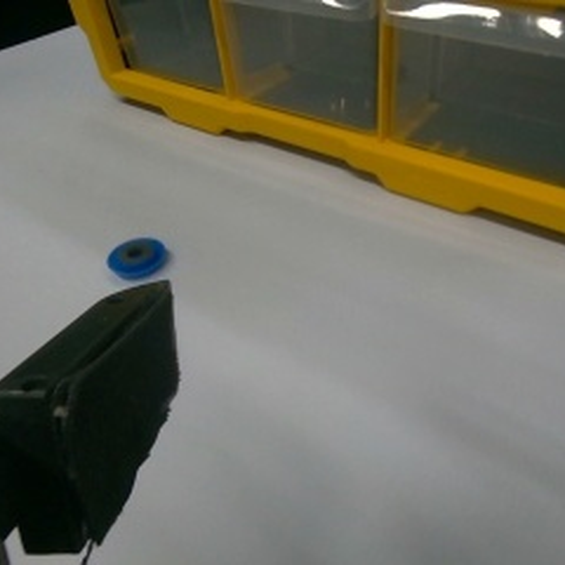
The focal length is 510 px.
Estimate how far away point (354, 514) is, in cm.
17.0
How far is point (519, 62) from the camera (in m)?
0.234
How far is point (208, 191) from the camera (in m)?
0.316
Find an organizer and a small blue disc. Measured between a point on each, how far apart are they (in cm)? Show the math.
Organizer: at (495, 102), depth ≈ 25.2 cm
Small blue disc: at (135, 257), depth ≈ 26.6 cm
Gap in the image plane ≈ 19.8 cm
Depth gap = 26.6 - 25.2 = 1.4 cm
Total distance = √(gap in the image plane² + depth gap²) = √(19.8² + 1.4²) = 19.8 cm
